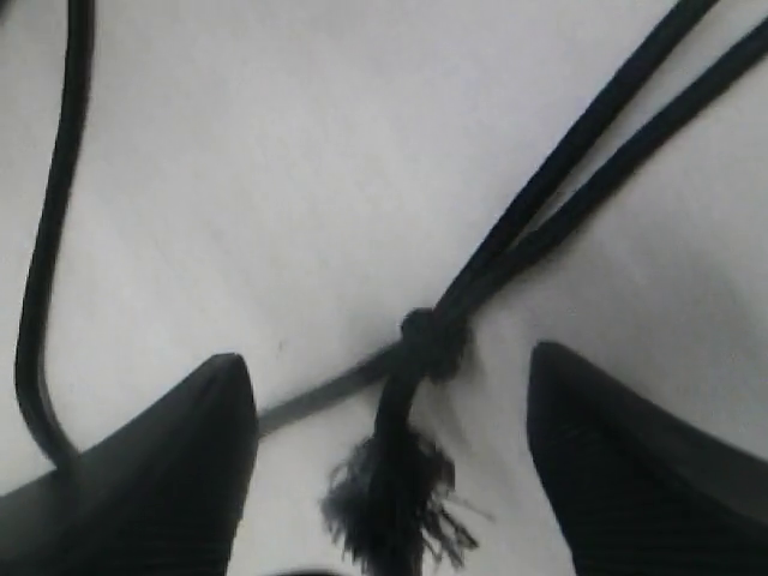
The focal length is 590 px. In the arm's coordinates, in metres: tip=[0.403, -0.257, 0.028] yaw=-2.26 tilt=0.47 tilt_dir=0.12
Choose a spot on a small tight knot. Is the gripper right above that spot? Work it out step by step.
Small tight knot: pixel (423, 340)
Spot straight below the gripper: (446, 369)
Error right in the picture ≈ -0.006 m
Error up in the picture ≈ 0.008 m
Picture right, in the arm's axes = (cos(yaw), sin(yaw)) = (cos(-2.26), sin(-2.26)) = (-0.636, -0.772)
Picture up, in the arm's axes = (-sin(yaw), cos(yaw)) = (0.772, -0.636)
Move = error right × picture right + error up × picture up = -0.006 × (-0.636, -0.772) + 0.008 × (0.772, -0.636) = (0.010, 0.000) m
New position = tip + move = (0.403, -0.257) + (0.010, 0.000) = (0.413, -0.257) m
Distance to move = √(0.010² + 0.000²) = 0.010 m
Lined up (within 0.02 m)? 0.010 < 0.02, so yes
